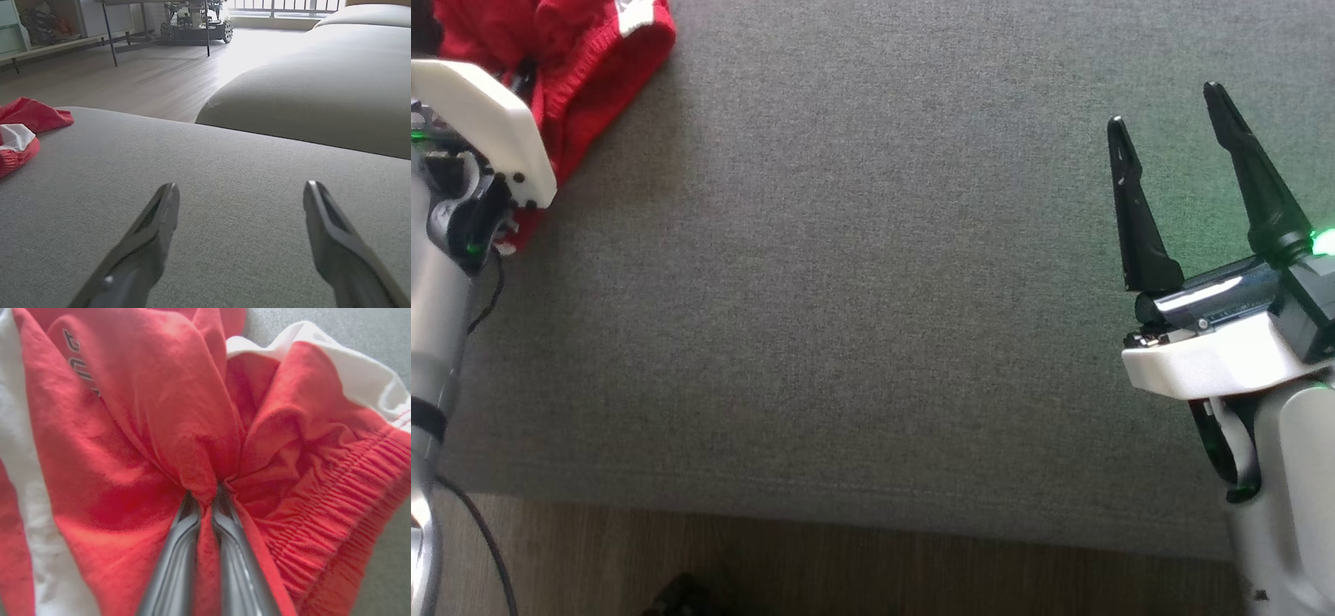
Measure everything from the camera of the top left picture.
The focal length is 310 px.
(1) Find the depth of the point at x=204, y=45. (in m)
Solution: 2.716 m
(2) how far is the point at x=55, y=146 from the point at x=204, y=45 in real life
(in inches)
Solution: 99.4 in
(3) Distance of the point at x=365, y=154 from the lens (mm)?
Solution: 310 mm
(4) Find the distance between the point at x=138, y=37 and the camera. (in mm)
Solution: 2880 mm
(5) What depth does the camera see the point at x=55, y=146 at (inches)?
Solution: 14.8 in
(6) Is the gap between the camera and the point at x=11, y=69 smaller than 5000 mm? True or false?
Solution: true
